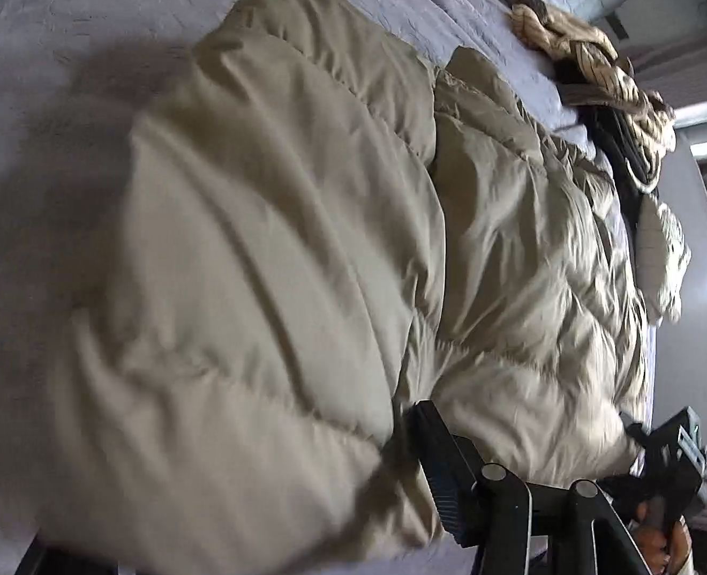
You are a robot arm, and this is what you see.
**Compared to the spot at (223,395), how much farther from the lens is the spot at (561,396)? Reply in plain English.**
I'd say 0.093 m.

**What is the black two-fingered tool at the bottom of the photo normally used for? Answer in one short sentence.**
It is used to grasp and move things.

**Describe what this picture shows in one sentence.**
A puffy beige quilted item lies on a grey surface, with black grippers at the lower edge, a hand at the lower right and some bunched-up fabrics at the upper right.

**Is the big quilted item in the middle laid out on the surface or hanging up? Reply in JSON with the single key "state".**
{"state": "laid out on the surface"}

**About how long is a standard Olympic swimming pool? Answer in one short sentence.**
An Olympic swimming pool is 50 metres long.

